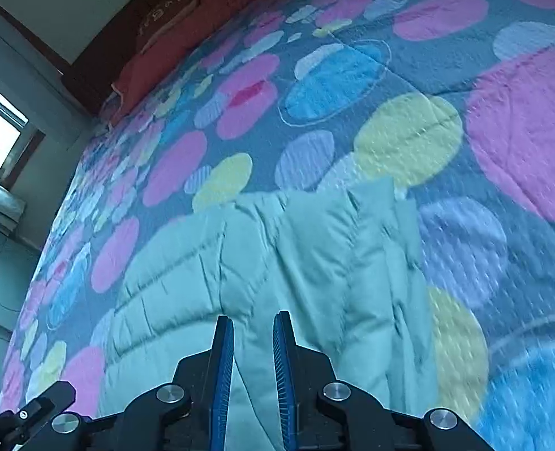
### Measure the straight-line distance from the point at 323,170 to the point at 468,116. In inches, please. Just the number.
5.6

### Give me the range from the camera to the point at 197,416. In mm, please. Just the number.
70

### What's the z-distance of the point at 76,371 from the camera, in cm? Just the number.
40.5

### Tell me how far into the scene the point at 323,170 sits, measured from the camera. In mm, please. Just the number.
322

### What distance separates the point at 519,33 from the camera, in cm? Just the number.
24.1

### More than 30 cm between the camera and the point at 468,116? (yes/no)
no

